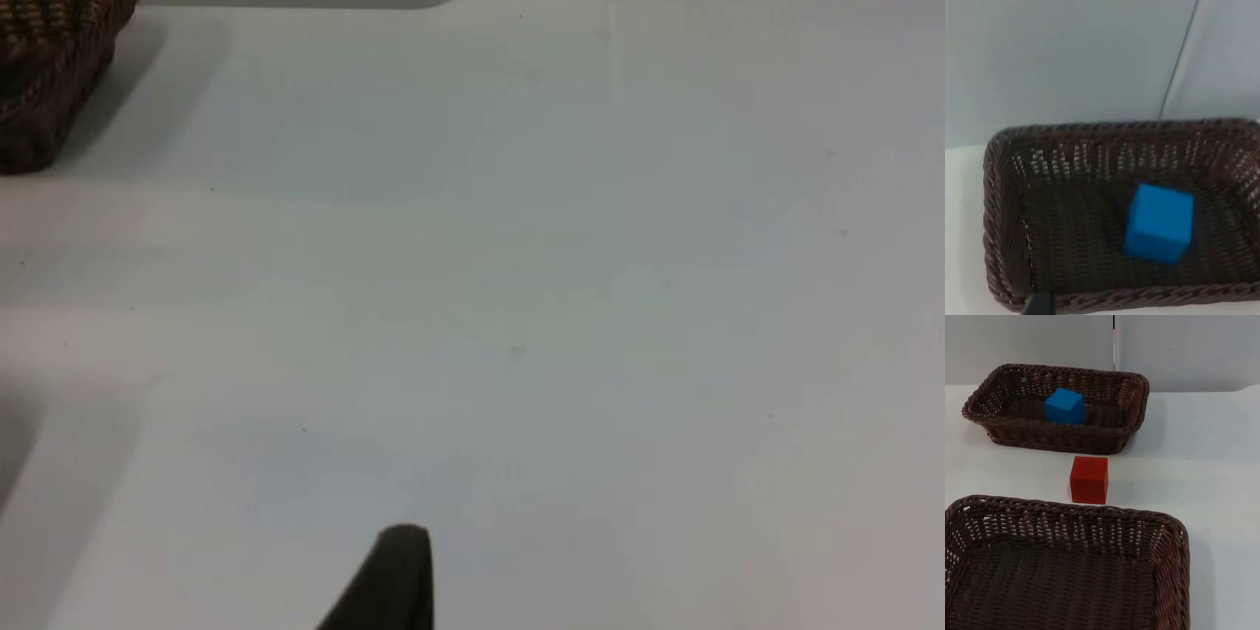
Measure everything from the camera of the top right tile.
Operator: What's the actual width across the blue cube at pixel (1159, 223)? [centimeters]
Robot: I'd estimate 5.6cm.
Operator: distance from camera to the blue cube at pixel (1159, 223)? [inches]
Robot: The blue cube at pixel (1159, 223) sits about 16.2in away.
